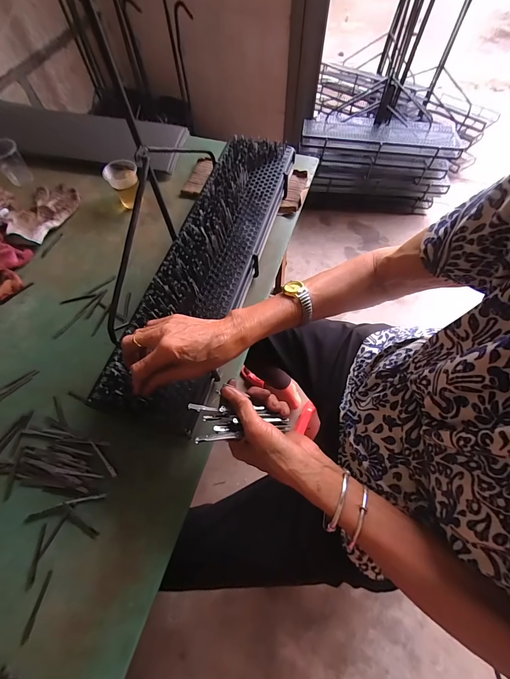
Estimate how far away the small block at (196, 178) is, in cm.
69.3
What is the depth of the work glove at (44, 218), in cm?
63.7
